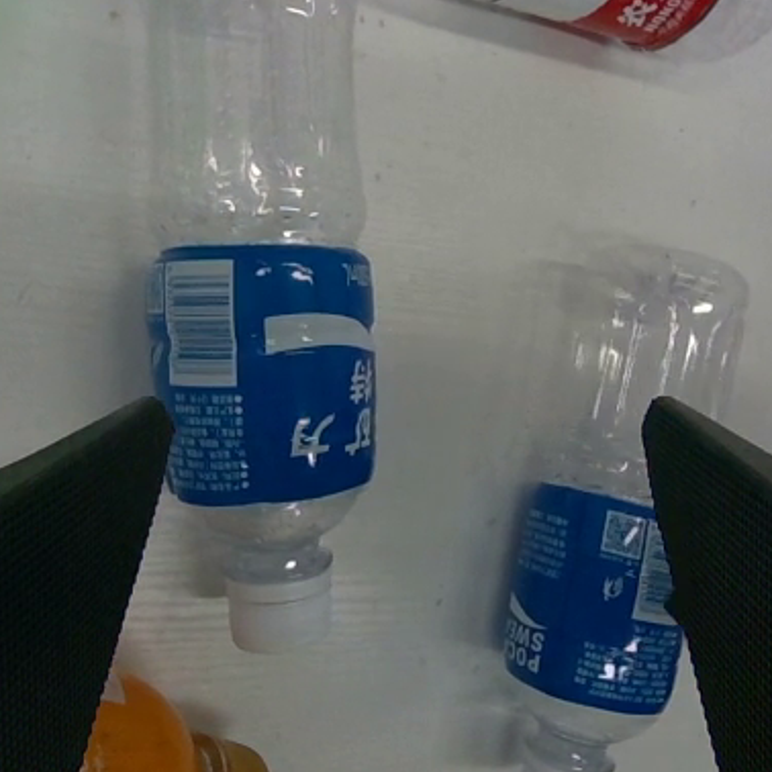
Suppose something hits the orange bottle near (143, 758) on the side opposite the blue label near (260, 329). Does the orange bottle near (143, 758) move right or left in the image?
right
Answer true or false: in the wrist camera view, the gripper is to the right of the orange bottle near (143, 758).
true
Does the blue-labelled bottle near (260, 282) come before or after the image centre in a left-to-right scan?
before
